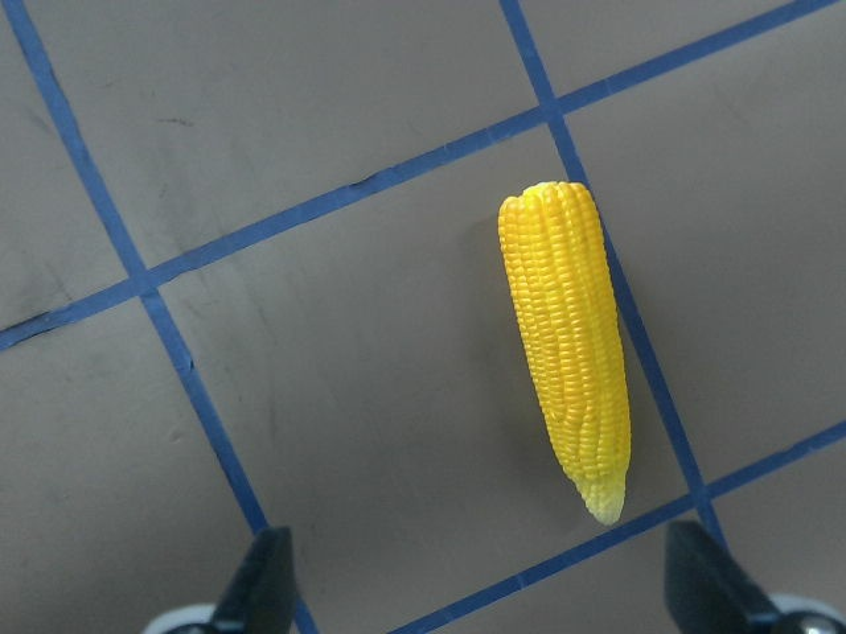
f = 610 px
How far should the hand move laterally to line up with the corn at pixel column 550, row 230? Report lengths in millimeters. Right by 49 millimeters
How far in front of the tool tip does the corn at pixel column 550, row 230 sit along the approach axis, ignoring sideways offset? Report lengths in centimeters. 15.5 centimeters
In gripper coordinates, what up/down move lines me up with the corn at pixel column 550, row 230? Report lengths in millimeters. Up by 86 millimeters
